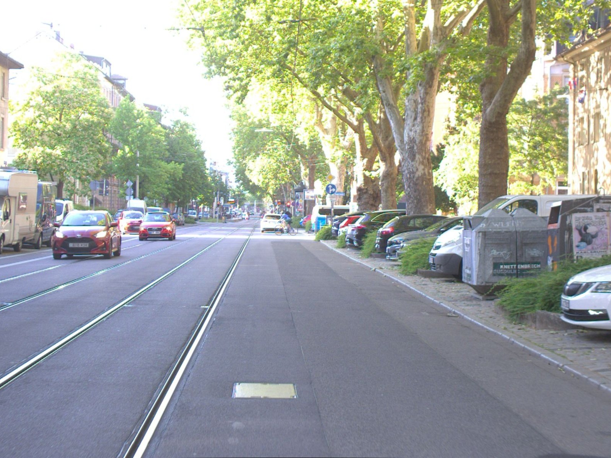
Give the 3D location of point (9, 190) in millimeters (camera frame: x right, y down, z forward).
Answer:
(-10132, -1320, 44629)

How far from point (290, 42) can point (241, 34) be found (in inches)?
116

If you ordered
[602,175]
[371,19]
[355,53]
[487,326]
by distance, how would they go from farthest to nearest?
[602,175] > [355,53] > [371,19] > [487,326]

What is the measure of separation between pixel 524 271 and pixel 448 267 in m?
5.45

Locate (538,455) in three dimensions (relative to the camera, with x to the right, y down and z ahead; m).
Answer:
(1.52, 1.46, 8.55)

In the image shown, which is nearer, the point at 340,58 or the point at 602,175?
the point at 340,58

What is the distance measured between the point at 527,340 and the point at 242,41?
1704 inches

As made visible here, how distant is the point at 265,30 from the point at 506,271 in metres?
37.7

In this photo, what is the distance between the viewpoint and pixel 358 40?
46.0 metres

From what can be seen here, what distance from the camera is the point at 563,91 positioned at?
7742cm

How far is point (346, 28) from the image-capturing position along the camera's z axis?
5314 cm

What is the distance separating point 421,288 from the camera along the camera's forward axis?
2743 centimetres

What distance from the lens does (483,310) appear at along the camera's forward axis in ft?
69.2

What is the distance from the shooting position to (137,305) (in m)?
20.0

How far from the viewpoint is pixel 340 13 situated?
5750 cm

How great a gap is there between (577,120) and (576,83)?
2.41 metres

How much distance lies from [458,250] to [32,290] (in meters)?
9.91

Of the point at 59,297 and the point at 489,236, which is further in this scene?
the point at 489,236

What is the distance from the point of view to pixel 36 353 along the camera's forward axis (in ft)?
43.5

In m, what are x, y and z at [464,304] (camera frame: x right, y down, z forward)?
(2.68, 1.27, 22.09)

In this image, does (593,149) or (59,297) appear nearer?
(59,297)

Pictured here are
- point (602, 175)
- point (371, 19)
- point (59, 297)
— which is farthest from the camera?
point (602, 175)

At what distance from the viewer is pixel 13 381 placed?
1140 cm
